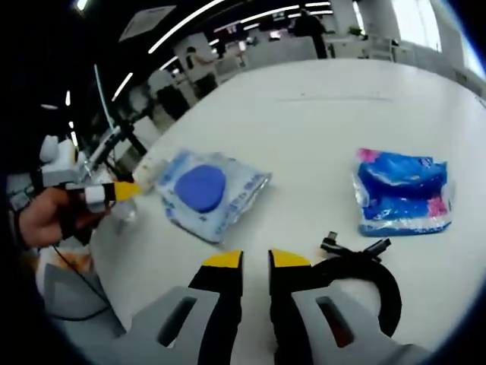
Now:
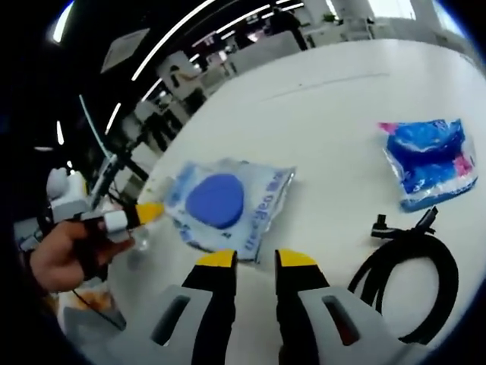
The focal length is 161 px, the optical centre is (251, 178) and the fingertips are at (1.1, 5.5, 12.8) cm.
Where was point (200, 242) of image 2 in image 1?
[181, 221]
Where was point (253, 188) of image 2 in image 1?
[233, 184]
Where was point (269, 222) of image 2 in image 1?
[237, 215]
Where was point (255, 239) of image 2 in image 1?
[224, 227]
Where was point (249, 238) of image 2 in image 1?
[220, 225]
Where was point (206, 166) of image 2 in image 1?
[199, 156]
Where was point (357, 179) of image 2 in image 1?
[324, 195]
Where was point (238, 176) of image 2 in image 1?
[224, 170]
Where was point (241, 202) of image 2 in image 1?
[221, 194]
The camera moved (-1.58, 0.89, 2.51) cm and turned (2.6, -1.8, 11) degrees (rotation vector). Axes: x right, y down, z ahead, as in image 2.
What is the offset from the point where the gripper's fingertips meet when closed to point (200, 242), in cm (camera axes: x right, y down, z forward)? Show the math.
Same point in image 1: (181, 221)
Lens distortion: small
Without the rotation = (181, 221) rotated by (-2.6, 1.8, -11) degrees = (196, 241)
Disparity in x = 196 - 200 = -4 px, too small to triangulate
Depth: about 17.5 cm
Right of the camera: about -6.0 cm
Down from the camera: about 7.6 cm
From the fingertips = (right, down, depth) - fingertips = (-6.0, 7.6, 17.5) - (1.1, 5.5, 12.8) = (-7.1, 2.1, 4.7) cm
Between the fingers? no
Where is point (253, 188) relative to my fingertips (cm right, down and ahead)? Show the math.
Same point in image 1: (233, 184)
Lens distortion: small
Without the rotation = (233, 184) rotated by (-2.6, 1.8, -11) degrees = (240, 194)
Disparity in x = 240 - 253 = -13 px
Pixels from centre = 240 - 251 = -11 px
Depth = (focal length * move right - pixels from centre * move ahead) / disparity = (161 * (-1.58) - (-11) * 2.51) / (-13) = (-254.38 - (-27.61)) / (-13) = -226.77 / (-13) = 17.4 cm
Right of the camera = (x - centre x) * depth / focal length = (253 - 251) * 17.4 / 161 = 0.2 cm
Down from the camera = (y - centre y) * depth / focal length = (188 - 178) * 17.4 / 161 = 1.1 cm
From the fingertips = (right, down, depth) - fingertips = (0.2, 1.1, 17.4) - (1.1, 5.5, 12.8) = (-0.9, -4.4, 4.6) cm
Between the fingers? no
